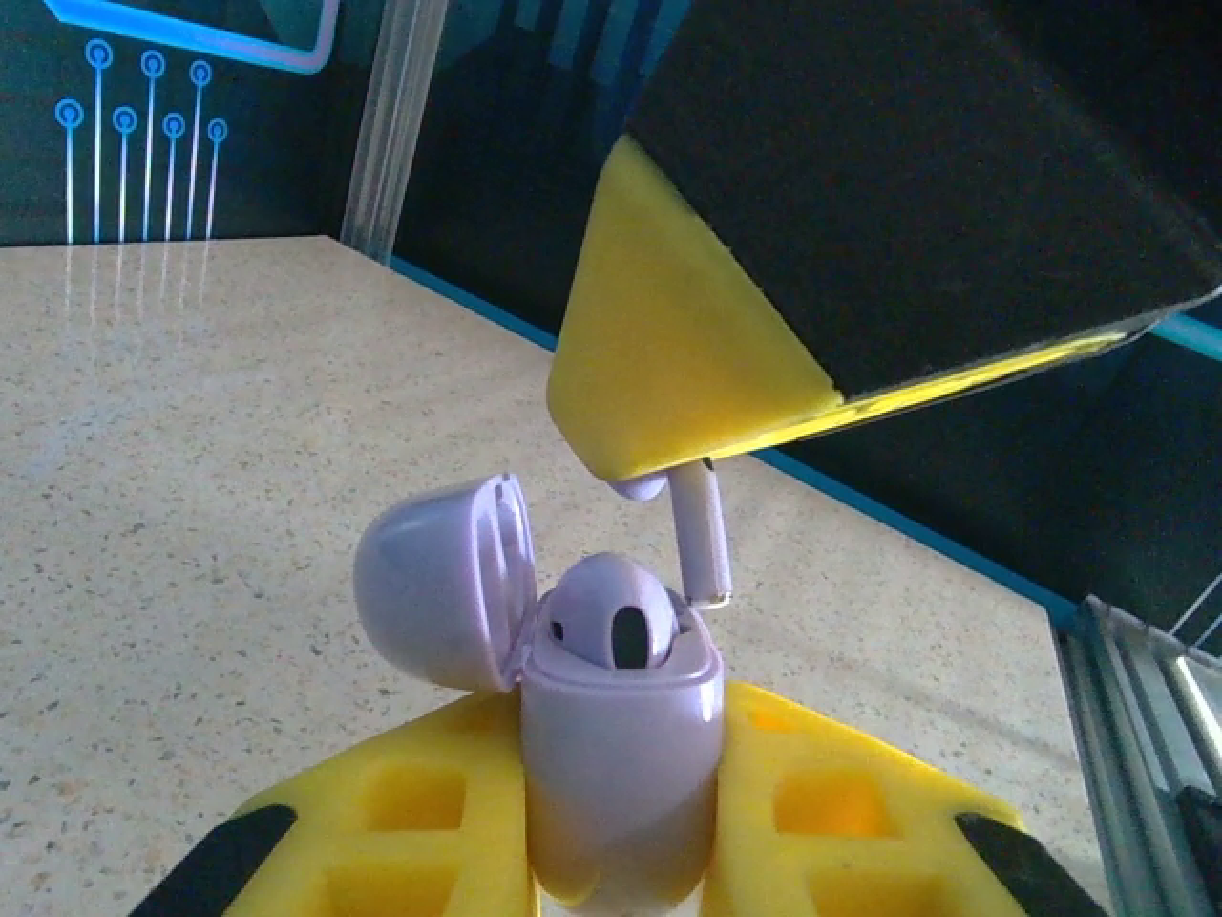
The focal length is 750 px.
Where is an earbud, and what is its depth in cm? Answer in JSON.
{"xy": [608, 606], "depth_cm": 7.0}
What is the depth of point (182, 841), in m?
0.208
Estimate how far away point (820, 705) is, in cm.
35.6
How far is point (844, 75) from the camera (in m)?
0.068
